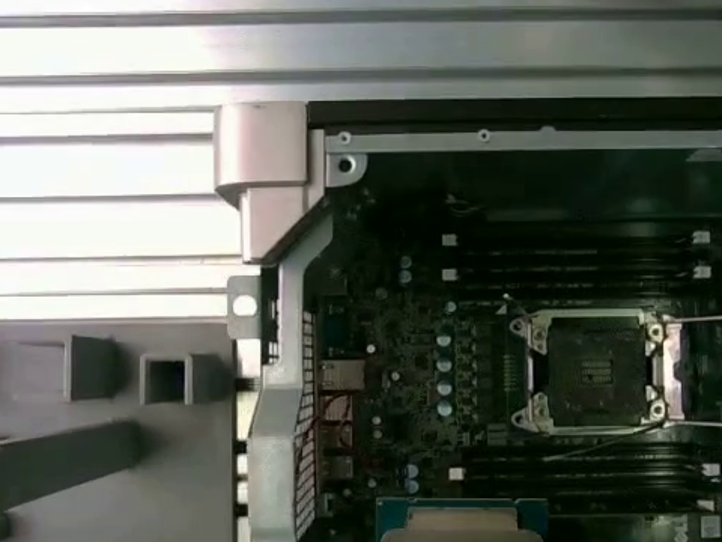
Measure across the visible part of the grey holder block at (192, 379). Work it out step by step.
Physical span ≈ 5.4 cm
Edges: (140, 379), (227, 379)
Apparent span = 227 − 140 = 87 px
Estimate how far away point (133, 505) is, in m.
0.373
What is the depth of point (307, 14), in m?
0.387
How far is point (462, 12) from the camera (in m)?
0.387
